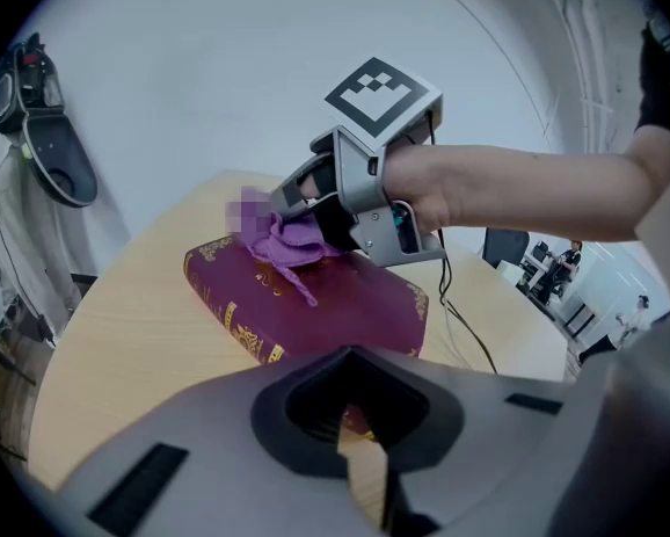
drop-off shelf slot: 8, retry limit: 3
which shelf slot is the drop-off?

The drop-off is shelf slot 8.

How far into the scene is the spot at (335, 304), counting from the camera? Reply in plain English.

5.7 inches, roughly.

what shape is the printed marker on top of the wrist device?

The printed marker is square.

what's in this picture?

A hand wearing a gripper device is holding a purple cloth over a dark red, book-like object with gold decoration on a wooden table.

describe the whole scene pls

A light wooden table stands by a pale wall, with a maroon book-like object and a purple cloth on it. An arm reaches in from the right wearing a grey gripper device with a black and white marker on top, and a grey gripper fills the bottom of the view. More of the room shows at the right, with people in the background, and some dark gear hangs at the left.

